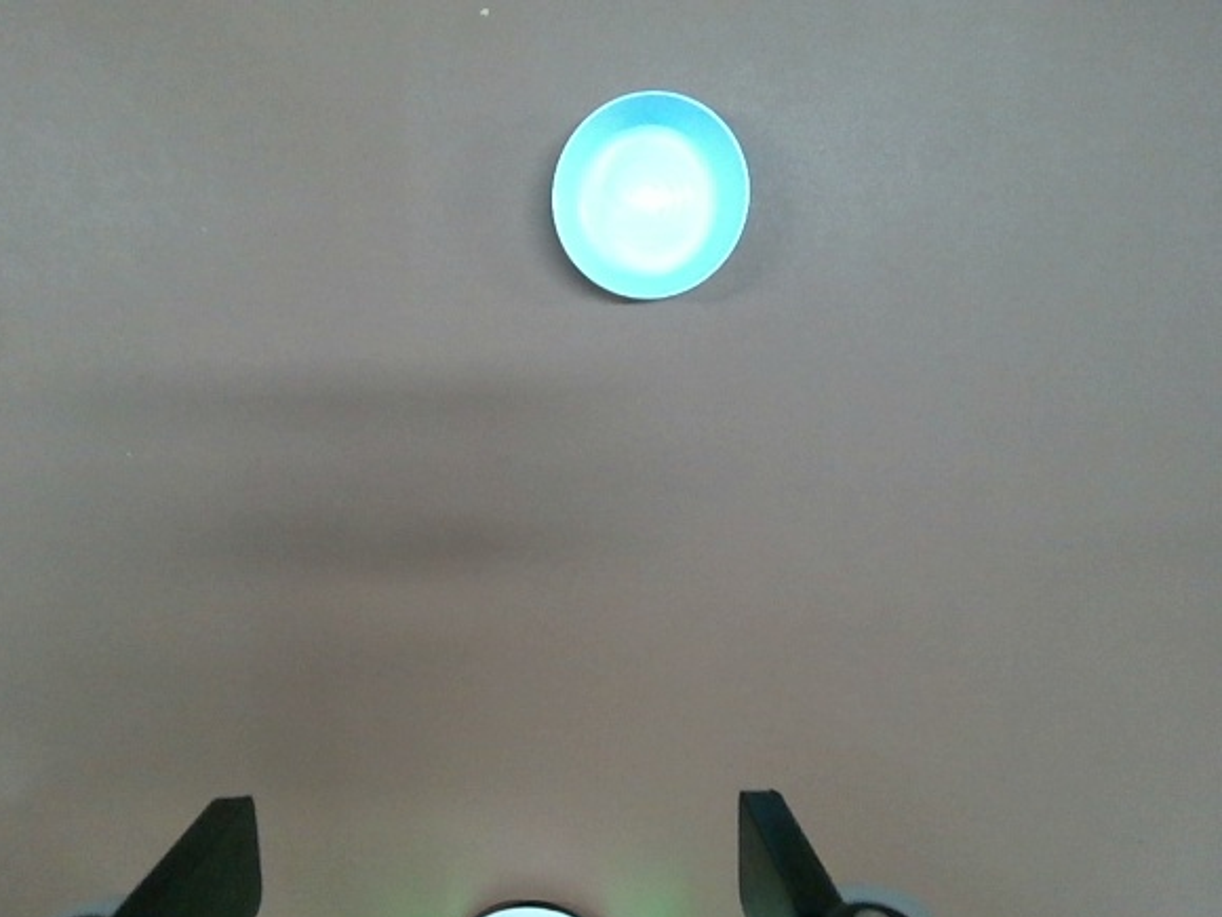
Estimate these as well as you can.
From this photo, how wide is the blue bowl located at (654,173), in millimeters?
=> Roughly 125 mm
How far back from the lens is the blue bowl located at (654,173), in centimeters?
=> Roughly 53.0 cm
